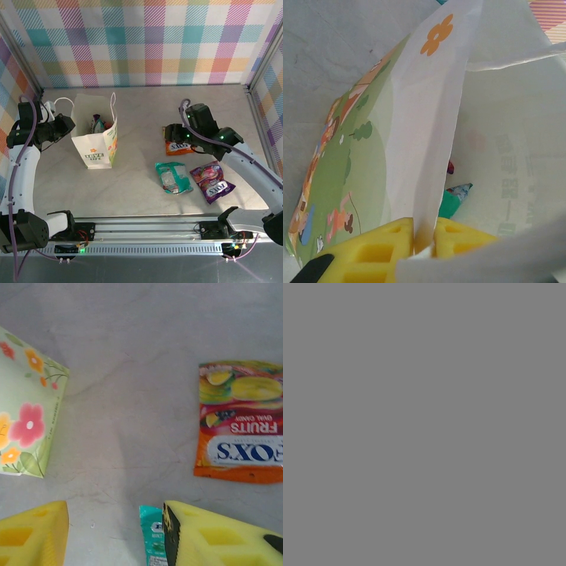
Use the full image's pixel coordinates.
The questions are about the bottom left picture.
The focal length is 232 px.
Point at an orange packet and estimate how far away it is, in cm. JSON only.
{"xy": [246, 431], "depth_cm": 26.3}
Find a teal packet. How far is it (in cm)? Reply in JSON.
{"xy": [152, 537], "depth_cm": 27.9}
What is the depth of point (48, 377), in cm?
37.3
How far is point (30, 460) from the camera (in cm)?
36.5
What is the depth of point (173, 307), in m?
0.383
